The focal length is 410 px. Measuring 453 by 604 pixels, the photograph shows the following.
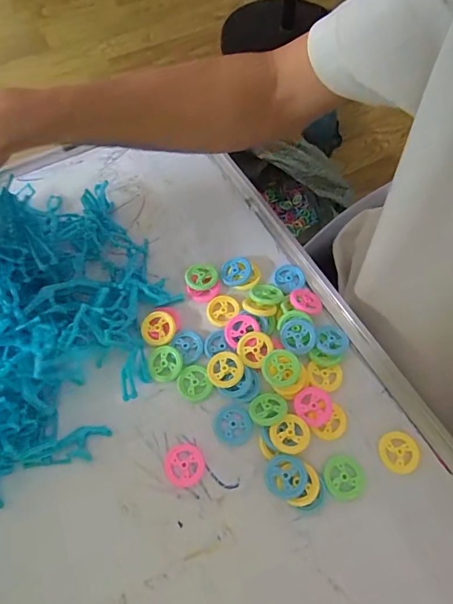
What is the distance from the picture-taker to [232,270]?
0.374m

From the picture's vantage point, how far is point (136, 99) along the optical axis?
26.5 centimetres

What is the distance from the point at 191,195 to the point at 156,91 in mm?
162

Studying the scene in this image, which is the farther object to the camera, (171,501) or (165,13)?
(165,13)

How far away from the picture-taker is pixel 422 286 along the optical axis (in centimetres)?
33.6

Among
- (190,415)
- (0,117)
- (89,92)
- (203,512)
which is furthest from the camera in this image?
(190,415)

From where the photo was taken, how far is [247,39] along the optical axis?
1.413 meters

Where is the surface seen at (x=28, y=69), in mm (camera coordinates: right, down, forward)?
(-605, -708, 1236)

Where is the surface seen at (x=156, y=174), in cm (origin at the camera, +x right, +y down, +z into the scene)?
(-7.6, -13.9, 44.1)

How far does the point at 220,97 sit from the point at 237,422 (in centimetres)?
24.5

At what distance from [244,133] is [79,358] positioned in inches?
8.85

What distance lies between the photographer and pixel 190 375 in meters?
0.336

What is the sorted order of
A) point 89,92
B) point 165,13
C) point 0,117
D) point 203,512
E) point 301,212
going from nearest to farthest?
point 0,117 → point 89,92 → point 203,512 → point 301,212 → point 165,13

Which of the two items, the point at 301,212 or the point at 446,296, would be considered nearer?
the point at 446,296

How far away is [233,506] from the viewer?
0.297 m

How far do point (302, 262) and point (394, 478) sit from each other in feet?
0.643

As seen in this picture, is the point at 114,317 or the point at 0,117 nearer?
the point at 0,117

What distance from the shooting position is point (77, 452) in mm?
306

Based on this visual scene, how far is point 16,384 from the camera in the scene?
0.305 meters

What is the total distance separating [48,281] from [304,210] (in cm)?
80.3

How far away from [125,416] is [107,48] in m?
1.369

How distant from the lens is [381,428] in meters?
0.319

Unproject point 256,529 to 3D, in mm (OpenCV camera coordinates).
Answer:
(21, 163, 291)
